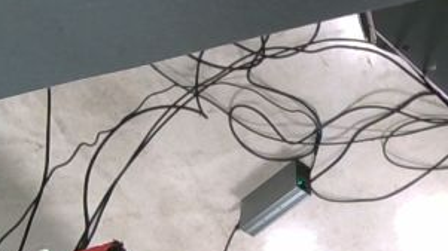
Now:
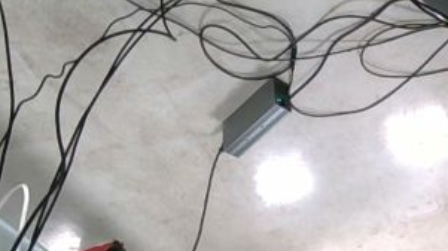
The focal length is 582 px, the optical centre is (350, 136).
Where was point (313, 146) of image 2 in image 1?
[328, 230]
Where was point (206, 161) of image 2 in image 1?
[220, 237]
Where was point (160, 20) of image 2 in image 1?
[194, 97]
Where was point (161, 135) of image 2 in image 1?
[179, 208]
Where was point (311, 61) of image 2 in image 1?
[335, 147]
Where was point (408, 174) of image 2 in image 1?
out of view
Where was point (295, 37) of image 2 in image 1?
[321, 123]
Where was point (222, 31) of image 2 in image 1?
[251, 112]
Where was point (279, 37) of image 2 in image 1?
[305, 122]
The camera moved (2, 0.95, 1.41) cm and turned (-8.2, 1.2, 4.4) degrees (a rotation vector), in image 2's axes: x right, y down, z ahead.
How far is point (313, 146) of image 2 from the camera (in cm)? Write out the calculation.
Same point in image 1: (328, 230)
Lens distortion: small
Without the rotation = (328, 230) rotated by (8.2, -1.2, -4.4) degrees = (320, 148)
Shift in x = 320 − 313 = 7 px, too small to triangulate
Depth by eye ≈ 161.8 cm
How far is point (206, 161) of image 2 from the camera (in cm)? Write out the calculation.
Same point in image 1: (220, 237)
Lens distortion: small
Without the rotation = (220, 237) rotated by (8.2, -1.2, -4.4) degrees = (214, 163)
Shift in x = 214 − 206 = 8 px, too small to triangulate
Depth by eye ≈ 159.1 cm
